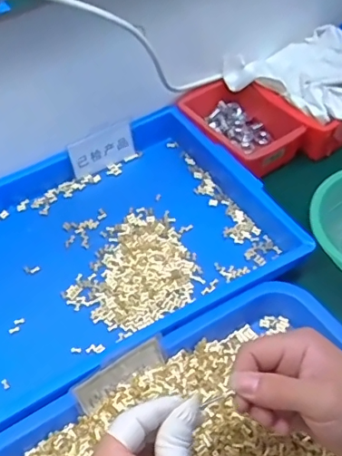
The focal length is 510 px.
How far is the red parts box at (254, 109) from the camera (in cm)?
66.6
